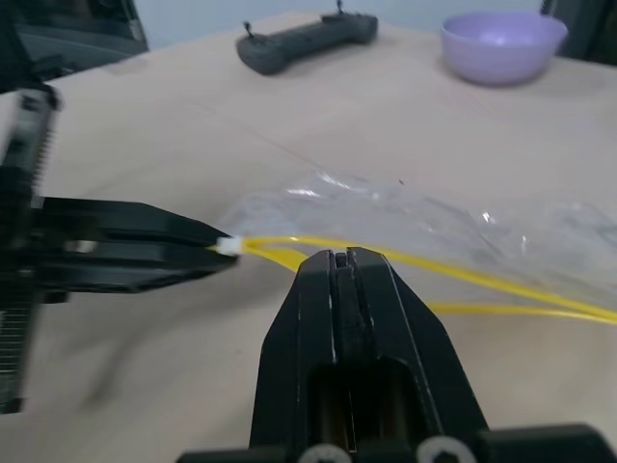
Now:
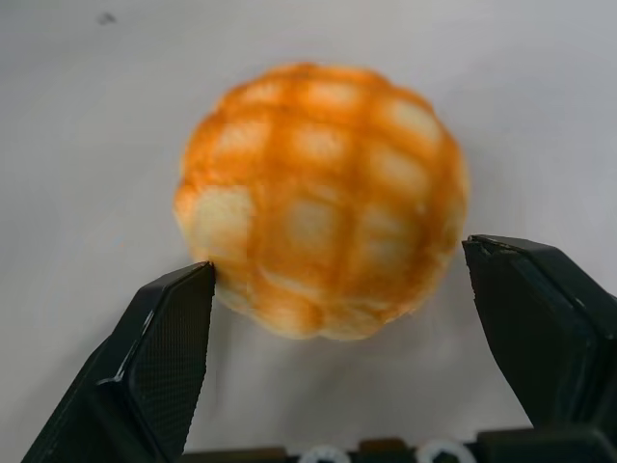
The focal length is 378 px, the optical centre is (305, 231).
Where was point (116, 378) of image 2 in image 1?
on the gripper
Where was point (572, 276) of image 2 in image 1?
on the gripper
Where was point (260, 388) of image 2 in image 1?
out of view
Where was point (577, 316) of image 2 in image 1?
on the gripper
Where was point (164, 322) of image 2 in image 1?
on the gripper
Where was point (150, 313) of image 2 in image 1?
on the gripper
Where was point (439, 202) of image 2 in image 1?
out of view
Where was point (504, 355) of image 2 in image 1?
on the gripper
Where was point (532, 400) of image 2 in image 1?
on the gripper
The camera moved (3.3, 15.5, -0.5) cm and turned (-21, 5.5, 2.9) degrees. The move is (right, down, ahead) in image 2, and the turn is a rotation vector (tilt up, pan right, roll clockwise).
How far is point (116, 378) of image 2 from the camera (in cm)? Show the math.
Match in image 1: it moves with the camera, so can't triangulate
Estimated depth ~ 5.8 cm
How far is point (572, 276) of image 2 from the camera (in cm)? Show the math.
Match in image 1: it moves with the camera, so can't triangulate
Estimated depth ~ 6.6 cm
